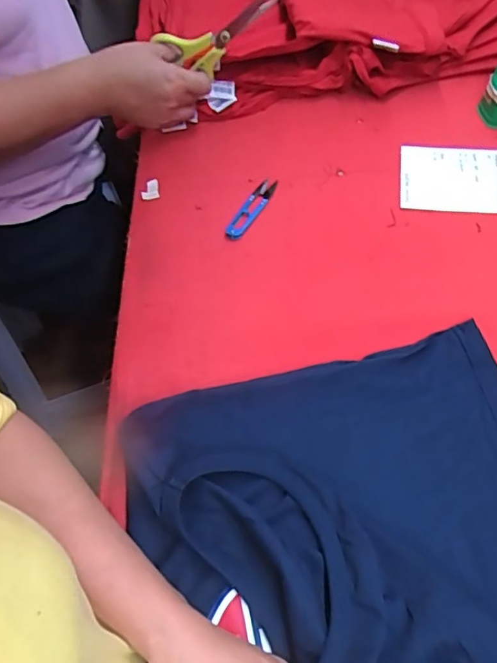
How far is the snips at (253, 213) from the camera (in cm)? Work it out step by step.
Edge pixels: (274, 180), (228, 239)
Actual size ≈ 8.8 cm
Size in pixels = sqrt((274 - 228)^2 + (239 - 180)^2) = 75 px
Focal length ≈ 500 px
Distance = focal length * actual size / size in pixels = 500 * 8.8 / 75 = 58.7 cm
